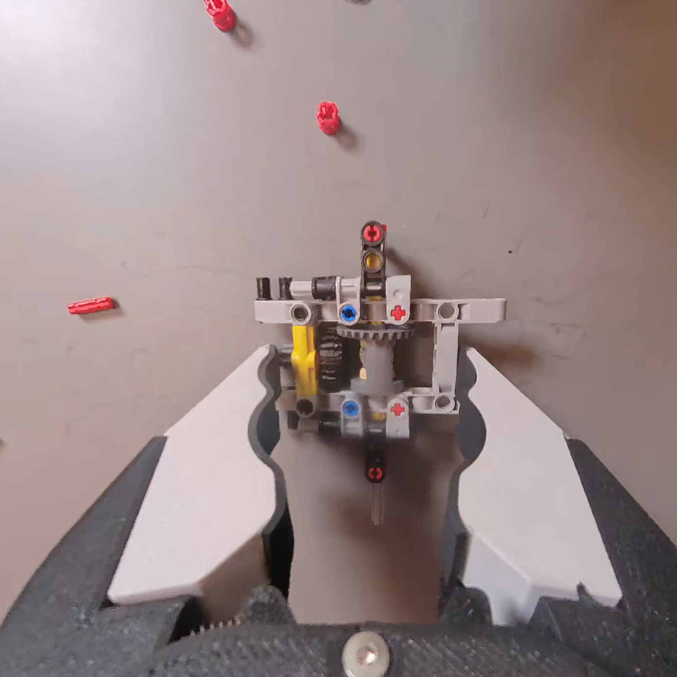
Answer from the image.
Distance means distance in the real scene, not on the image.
How far apart, point to point, are pixel (104, 523) and pixel (555, 575)?

78 millimetres

Along the viewing direction, how far away is pixel (248, 257)?

157 millimetres

What depth does the camera see pixel (193, 484) at?

78 millimetres

